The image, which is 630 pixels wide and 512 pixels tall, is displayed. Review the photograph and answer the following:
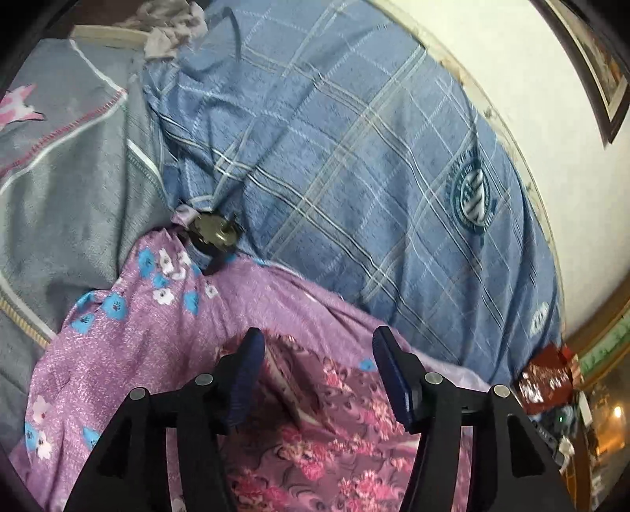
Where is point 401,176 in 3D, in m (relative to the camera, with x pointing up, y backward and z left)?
(0.134, -0.319, -0.122)

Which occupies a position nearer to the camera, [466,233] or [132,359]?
[132,359]

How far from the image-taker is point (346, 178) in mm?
304

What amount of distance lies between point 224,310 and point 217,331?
0.092 ft

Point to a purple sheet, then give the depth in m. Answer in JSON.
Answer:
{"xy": [130, 355], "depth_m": 0.122}

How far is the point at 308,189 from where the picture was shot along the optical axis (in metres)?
0.30

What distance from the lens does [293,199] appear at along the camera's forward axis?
0.30m

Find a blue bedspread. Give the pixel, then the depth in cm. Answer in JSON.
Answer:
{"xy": [354, 158], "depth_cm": 29.6}

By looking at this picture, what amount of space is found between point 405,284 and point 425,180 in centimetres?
17.0

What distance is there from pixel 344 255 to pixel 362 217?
5.7 cm

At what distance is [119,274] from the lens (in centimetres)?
14.3

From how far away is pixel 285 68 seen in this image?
0.23 m

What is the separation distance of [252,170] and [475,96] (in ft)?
1.85

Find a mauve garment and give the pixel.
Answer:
[327,441]

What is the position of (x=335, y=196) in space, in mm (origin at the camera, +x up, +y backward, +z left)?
(95, -309, -23)

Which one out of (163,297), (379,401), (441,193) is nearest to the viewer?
(163,297)

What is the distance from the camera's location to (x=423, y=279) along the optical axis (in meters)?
0.39

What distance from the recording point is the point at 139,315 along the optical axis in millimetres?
143

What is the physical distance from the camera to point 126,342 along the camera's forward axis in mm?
123

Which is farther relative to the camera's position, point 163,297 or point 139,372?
point 163,297

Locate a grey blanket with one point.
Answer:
(67,177)
